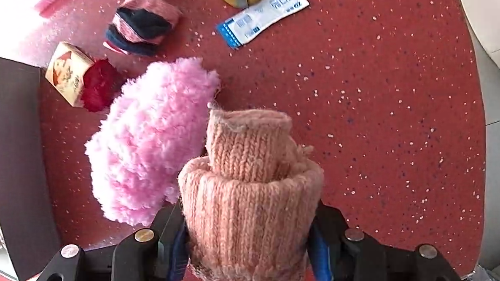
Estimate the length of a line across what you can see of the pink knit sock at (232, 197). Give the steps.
Real size ≈ 4.6 cm
Opposite edges: (180, 187), (314, 214)
Size in pixels = √((314 − 180)² + (214 − 187)²) = 137 px
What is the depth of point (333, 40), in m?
0.226
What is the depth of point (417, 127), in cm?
21.4
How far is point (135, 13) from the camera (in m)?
0.218
